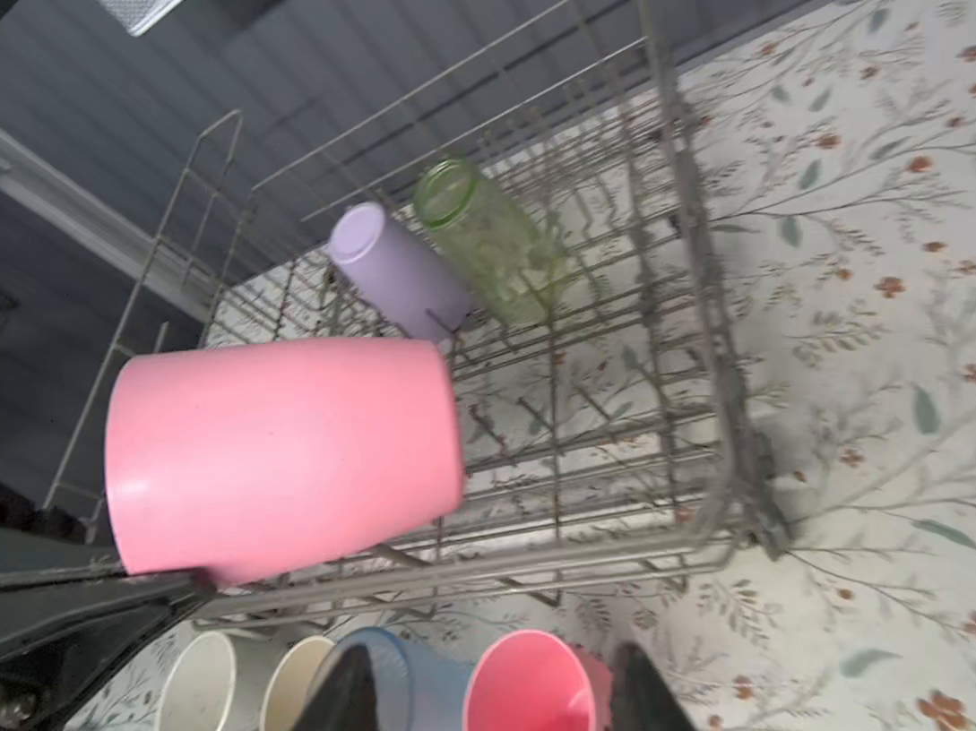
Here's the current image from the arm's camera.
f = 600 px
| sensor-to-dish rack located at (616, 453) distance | 0.483 metres. |
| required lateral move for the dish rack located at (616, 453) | Right. |
